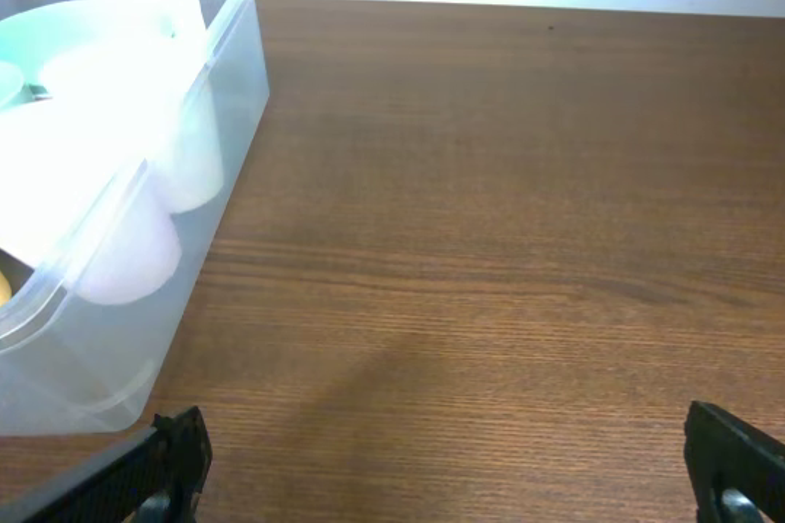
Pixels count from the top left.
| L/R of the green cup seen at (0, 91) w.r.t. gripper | left |
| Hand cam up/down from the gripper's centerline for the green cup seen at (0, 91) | up |
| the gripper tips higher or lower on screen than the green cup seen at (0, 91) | lower |
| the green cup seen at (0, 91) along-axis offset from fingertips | 18.7 centimeters |
